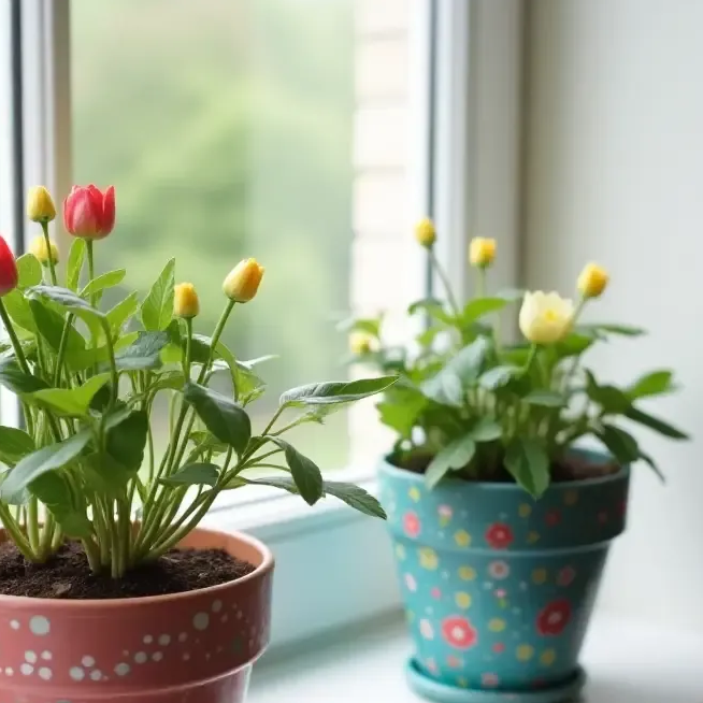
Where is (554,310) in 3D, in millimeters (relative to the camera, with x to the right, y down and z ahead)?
(141, -29, 872)

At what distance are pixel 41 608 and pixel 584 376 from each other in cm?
68

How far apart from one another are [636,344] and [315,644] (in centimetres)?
39

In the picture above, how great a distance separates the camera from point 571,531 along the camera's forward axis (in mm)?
882

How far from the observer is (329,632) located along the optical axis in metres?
1.07

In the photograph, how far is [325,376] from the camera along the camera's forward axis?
1.18m

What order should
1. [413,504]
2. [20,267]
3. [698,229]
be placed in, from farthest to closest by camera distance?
[698,229]
[413,504]
[20,267]

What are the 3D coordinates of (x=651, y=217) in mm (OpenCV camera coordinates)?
(264, -118, 1111)

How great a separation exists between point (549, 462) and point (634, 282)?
28 cm

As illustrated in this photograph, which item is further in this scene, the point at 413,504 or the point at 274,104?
the point at 274,104

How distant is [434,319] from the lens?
1.17 m

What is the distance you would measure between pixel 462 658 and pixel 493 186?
18.5 inches

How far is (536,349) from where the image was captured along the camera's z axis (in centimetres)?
90

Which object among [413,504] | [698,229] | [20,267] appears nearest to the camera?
[20,267]

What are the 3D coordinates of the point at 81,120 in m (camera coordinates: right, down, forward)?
(-0.20, -0.17, 0.91)

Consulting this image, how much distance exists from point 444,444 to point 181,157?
0.33 m

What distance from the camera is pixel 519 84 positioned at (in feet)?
3.95

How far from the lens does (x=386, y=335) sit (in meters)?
1.22

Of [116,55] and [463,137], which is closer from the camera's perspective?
[116,55]

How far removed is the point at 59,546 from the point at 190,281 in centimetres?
37

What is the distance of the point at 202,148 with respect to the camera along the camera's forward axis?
1052mm

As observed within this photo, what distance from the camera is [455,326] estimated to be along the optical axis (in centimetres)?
94

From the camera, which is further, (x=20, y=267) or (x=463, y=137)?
(x=463, y=137)
